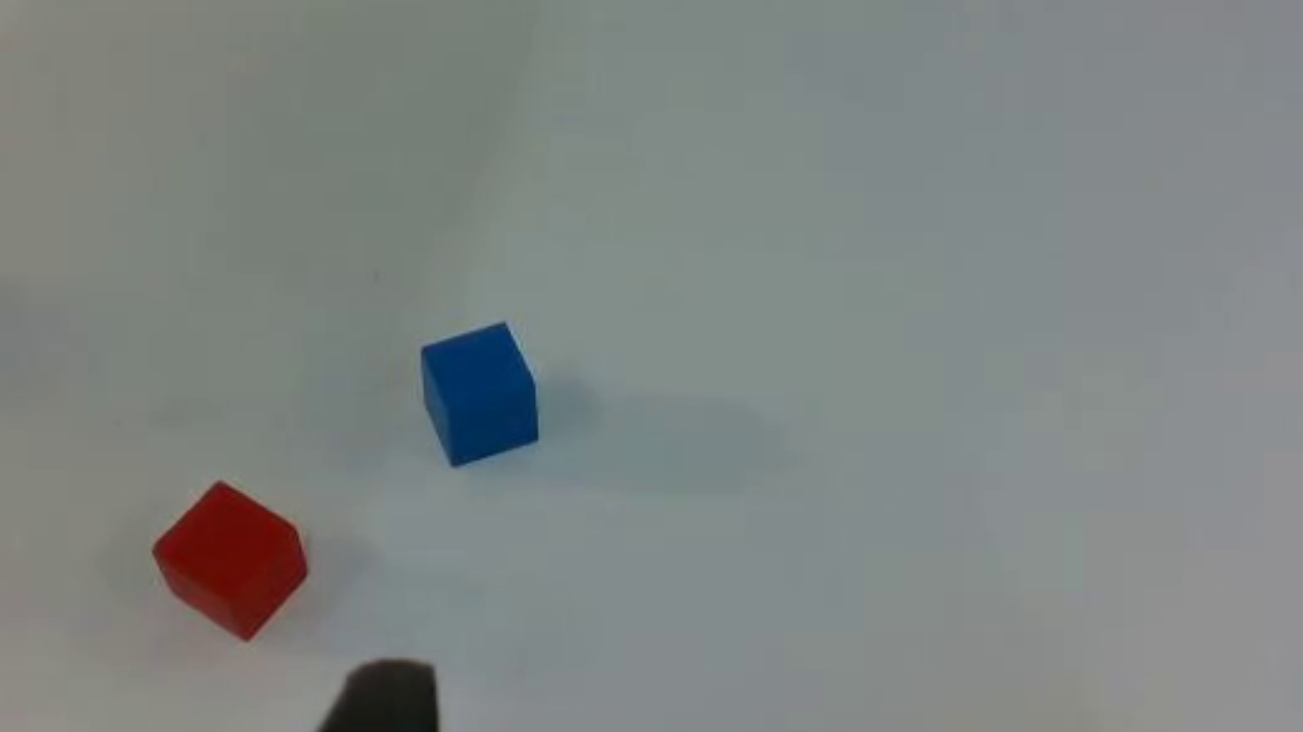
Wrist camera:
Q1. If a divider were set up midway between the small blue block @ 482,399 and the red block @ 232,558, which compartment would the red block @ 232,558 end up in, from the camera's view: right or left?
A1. left

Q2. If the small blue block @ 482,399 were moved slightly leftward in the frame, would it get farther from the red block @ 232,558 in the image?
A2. no

